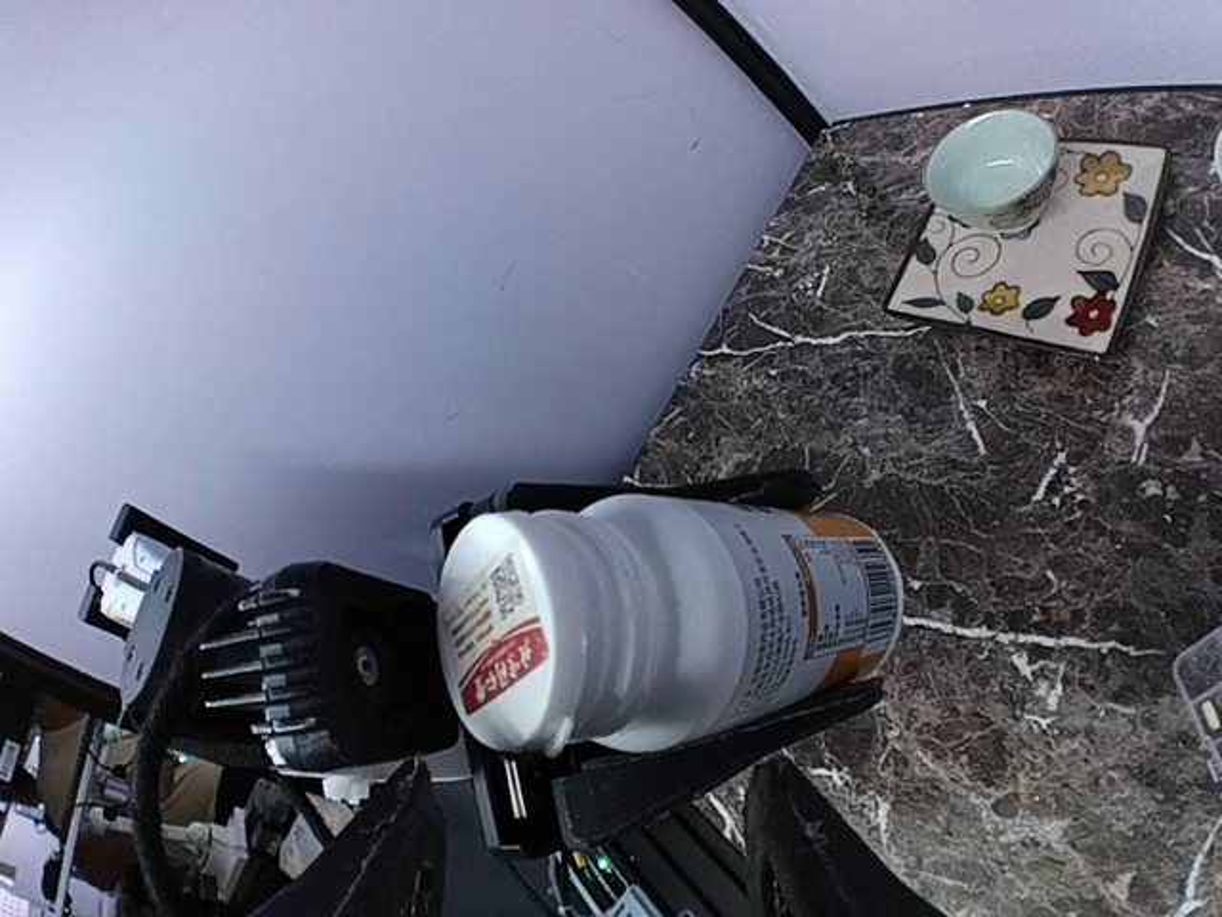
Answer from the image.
The real-world width of the bottle is close to 2 inches.
Of the bottle and the square flowered plate, nearest the camera position is the bottle.
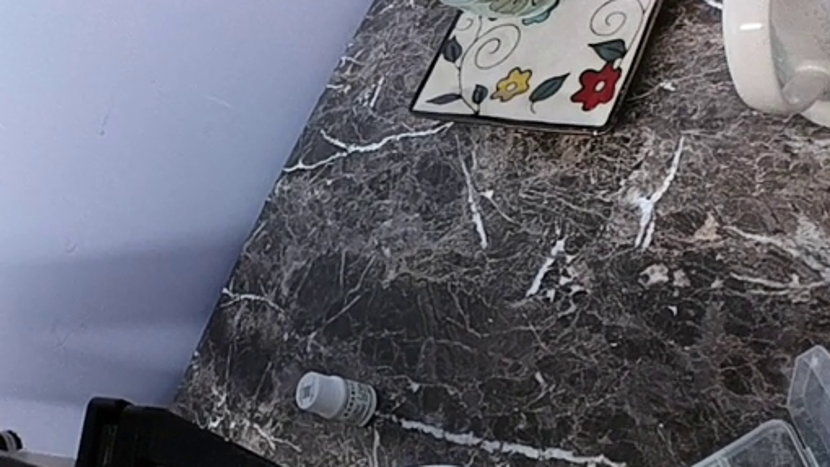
The real-world width of the small white bottle @ (340, 399) is close to 1 inch.
Of the cream mug @ (781, 21) and the small white bottle @ (340, 399), nearest the camera position is the cream mug.
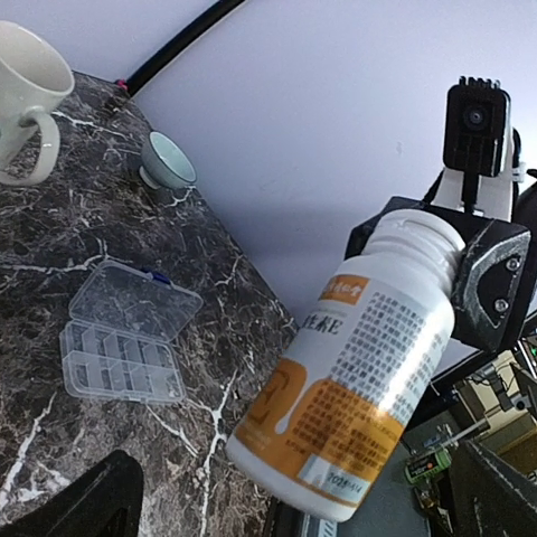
The real-world width of the white pill bottle is close to 2 inches.
